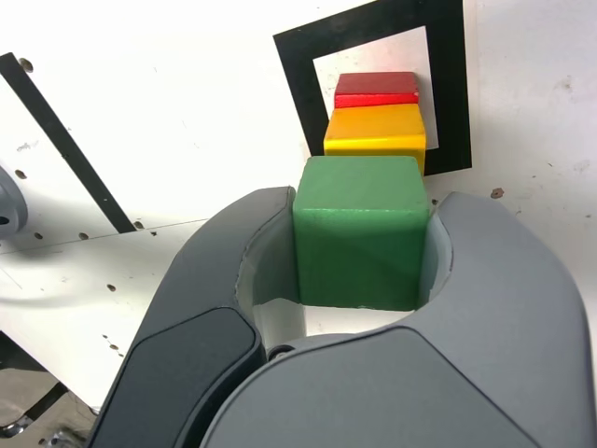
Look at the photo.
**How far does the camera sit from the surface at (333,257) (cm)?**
The surface at (333,257) sits about 10.7 centimetres away.

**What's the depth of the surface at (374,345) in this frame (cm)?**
Around 6.1 centimetres.

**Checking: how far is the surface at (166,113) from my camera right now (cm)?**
It's roughly 24.3 centimetres from the lens.

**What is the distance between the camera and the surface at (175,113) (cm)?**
Looks like 24.1 centimetres.

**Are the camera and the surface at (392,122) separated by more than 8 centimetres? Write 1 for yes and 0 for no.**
1

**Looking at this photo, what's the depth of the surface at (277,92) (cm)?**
The surface at (277,92) sits about 22.1 centimetres away.

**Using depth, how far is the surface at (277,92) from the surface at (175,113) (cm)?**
I'd say 7.2 centimetres.

